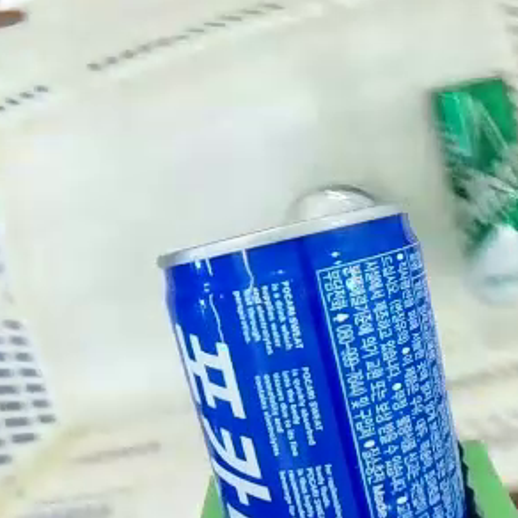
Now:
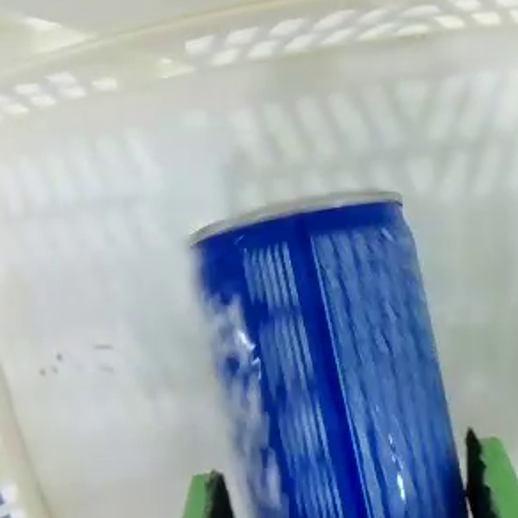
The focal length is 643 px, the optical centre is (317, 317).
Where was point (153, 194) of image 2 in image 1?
[96, 148]
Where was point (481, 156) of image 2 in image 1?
[254, 104]
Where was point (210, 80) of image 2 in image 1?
[118, 87]
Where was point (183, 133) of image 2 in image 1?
[108, 115]
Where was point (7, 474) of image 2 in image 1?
[24, 318]
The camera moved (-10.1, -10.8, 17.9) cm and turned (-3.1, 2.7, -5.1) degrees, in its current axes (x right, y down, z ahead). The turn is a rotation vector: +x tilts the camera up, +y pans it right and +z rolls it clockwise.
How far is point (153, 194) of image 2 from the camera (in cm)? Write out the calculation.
In image 1: (96, 148)
Lens distortion: too large to triangulate
Estimated depth ≈ 21.9 cm
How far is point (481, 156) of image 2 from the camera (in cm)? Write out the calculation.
In image 1: (254, 104)
Lens distortion: too large to triangulate
Estimated depth ≈ 20.6 cm
